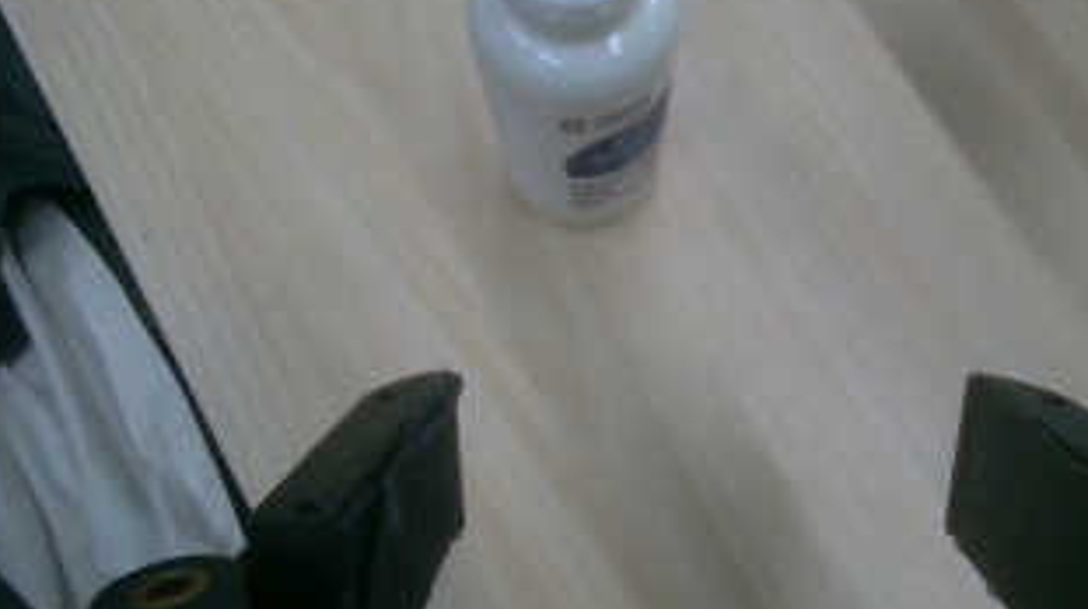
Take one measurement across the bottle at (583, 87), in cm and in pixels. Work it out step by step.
Actual size ≈ 2.7 cm
Edge pixels: (488, 87), (669, 87)
Apparent size = 669 − 488 = 181 px
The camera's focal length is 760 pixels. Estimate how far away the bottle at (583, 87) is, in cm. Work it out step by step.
Depth = focal length × actual size ÷ apparent size = 760 × 2.7 ÷ 181 = 11.3 cm
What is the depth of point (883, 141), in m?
0.16
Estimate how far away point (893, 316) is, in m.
0.15
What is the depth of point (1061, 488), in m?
0.08
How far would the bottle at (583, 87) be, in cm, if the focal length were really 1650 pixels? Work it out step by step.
Depth = focal length × actual size ÷ apparent size = 1650 × 2.7 ÷ 181 = 24.6 cm
